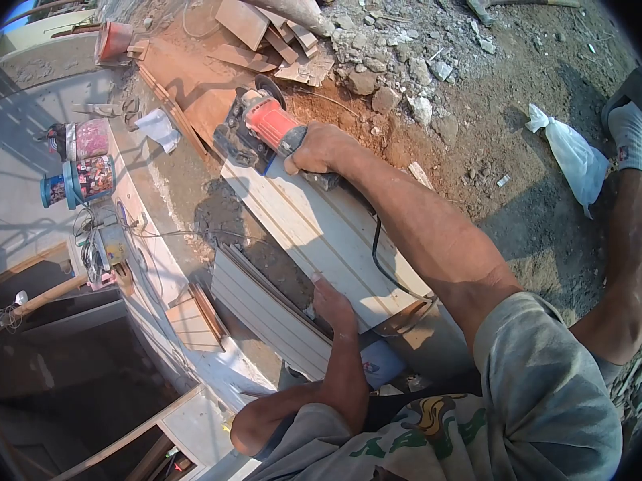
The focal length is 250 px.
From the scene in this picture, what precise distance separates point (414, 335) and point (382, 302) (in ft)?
0.321

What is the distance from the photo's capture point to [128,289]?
1.543 m

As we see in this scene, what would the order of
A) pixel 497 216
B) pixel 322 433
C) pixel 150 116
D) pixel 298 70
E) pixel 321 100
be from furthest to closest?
pixel 150 116
pixel 321 100
pixel 298 70
pixel 497 216
pixel 322 433

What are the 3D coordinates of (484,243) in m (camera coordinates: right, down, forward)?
(0.150, 0.002, 0.190)

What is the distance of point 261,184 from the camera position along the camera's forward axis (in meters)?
0.507

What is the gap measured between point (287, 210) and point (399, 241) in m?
0.288

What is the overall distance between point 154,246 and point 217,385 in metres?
0.881

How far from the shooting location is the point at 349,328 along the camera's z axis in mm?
436

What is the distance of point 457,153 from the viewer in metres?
0.396

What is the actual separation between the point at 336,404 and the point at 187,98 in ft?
2.750

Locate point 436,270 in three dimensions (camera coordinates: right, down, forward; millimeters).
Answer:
(112, 28, 220)

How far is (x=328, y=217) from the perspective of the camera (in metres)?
0.444

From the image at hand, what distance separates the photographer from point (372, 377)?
47.5 cm

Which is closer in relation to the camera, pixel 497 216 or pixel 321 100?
pixel 497 216

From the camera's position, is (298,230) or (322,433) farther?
(298,230)

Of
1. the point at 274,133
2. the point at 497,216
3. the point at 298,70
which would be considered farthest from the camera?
the point at 298,70

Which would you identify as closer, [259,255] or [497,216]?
[497,216]

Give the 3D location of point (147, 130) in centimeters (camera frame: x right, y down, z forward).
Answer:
(-79.8, -51.6, 85.0)

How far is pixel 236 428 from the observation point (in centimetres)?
33.7

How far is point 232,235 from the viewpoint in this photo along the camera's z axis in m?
0.781

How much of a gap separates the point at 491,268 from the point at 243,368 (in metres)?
0.946

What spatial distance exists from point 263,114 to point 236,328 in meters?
0.767

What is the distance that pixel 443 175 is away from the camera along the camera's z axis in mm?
429
